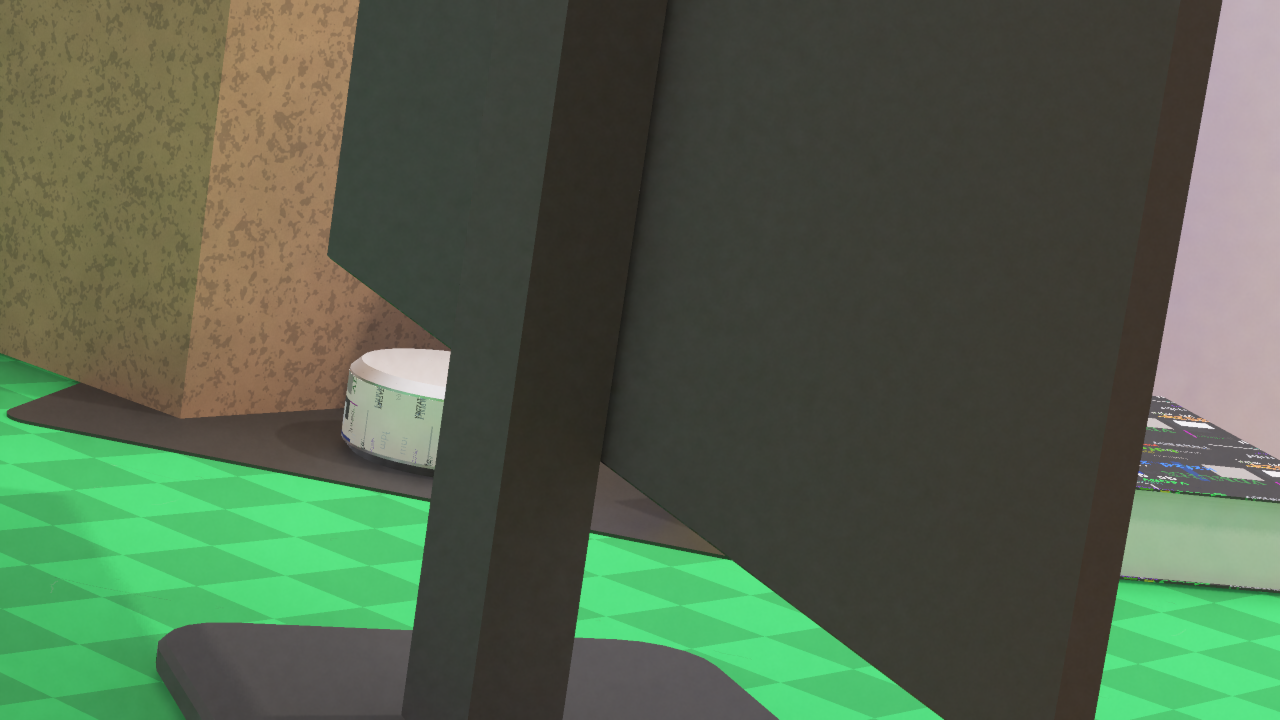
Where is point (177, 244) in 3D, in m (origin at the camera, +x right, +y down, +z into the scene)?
(-0.180, -0.045, 1.154)

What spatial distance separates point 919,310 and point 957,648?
0.07m

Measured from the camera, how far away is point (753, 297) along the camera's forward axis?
658mm

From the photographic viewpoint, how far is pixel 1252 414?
4033 mm

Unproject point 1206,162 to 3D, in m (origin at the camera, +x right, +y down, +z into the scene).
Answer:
(0.754, -0.263, 3.949)

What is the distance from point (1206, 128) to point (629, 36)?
130.67 inches

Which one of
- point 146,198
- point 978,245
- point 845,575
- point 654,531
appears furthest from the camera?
point 146,198

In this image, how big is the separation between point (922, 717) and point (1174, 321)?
10.347ft

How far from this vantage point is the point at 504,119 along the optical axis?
0.75 meters

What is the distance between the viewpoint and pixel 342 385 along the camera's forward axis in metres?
1.22

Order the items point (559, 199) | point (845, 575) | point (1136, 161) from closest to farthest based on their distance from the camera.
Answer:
1. point (1136, 161)
2. point (845, 575)
3. point (559, 199)

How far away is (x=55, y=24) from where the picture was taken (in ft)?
3.94

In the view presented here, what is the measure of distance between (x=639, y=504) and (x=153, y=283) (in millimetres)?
212

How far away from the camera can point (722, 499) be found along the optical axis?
66.6cm

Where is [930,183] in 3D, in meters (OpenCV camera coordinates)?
(0.057, -0.034, 0.580)

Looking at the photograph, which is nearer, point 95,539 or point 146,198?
point 95,539

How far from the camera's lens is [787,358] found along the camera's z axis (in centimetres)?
63.8

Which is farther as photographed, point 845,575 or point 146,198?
point 146,198

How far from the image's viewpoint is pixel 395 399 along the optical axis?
1116 mm

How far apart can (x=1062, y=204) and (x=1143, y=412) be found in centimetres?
4.3

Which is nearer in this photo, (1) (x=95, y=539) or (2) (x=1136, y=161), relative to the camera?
(2) (x=1136, y=161)

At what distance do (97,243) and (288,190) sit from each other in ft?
0.27

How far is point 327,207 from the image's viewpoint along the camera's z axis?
1.19 meters
